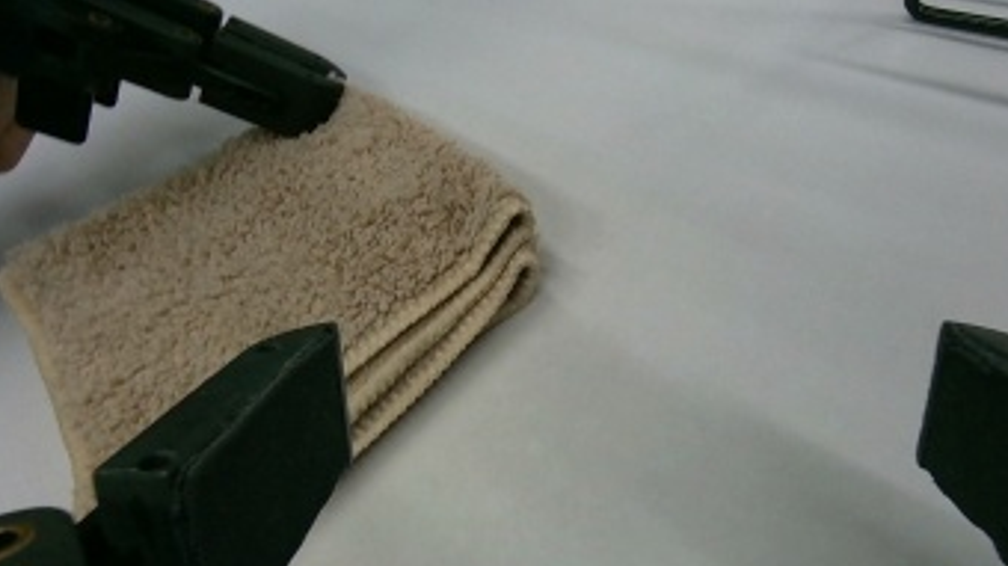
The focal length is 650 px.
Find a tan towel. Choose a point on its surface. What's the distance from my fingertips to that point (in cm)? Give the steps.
Where the fingertips would meet: at (625, 342), depth ≈ 11.2 cm
Tan towel: at (345, 223), depth ≈ 18.3 cm
Ahead = object depth − fingertip depth = 18.3 − 11.2 = 7.1 cm
Right of the fingertips ≈ -7.4 cm
Down from the fingertips ≈ -2.9 cm
Total distance = √(ahead² + right² + down²) = √(7.1² + (-7.4)² + (-2.9)²) = 10.7 cm
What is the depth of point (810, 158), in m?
0.172
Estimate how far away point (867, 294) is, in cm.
14.7
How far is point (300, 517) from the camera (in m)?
0.077
